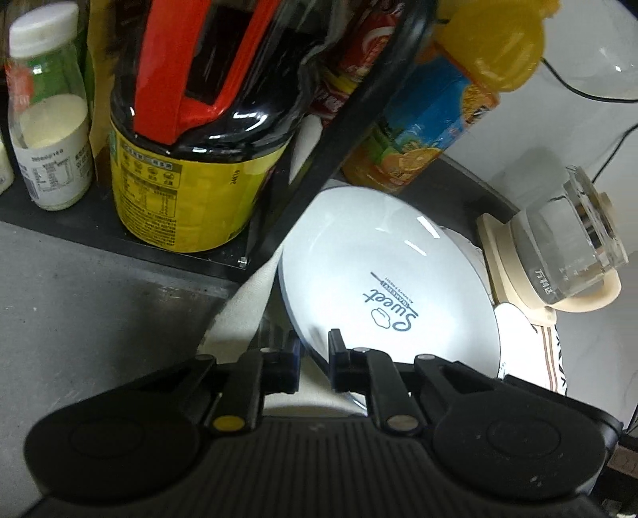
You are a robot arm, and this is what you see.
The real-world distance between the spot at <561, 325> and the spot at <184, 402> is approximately seventy centimetres.
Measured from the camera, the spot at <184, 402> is seven centimetres away.
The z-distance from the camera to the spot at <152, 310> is sixteen centimetres.
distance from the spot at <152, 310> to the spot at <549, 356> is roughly fifty-seven centimetres
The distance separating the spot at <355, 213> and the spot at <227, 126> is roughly thirteen centimetres.
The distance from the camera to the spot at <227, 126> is eleven centimetres.
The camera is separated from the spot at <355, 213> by twenty-two centimetres.
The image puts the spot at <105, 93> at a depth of eleven centimetres.
